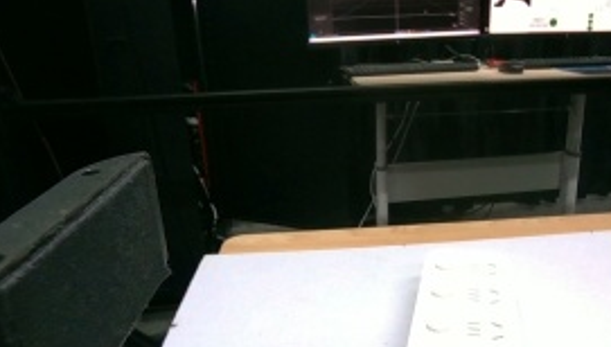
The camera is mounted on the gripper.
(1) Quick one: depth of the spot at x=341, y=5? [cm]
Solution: 173.7 cm
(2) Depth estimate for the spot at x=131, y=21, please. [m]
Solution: 1.510 m
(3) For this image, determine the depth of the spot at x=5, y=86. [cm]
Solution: 126.5 cm
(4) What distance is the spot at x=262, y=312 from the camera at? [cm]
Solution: 39.8 cm
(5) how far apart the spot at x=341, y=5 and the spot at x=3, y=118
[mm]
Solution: 1076 mm
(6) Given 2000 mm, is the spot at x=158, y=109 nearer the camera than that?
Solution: yes
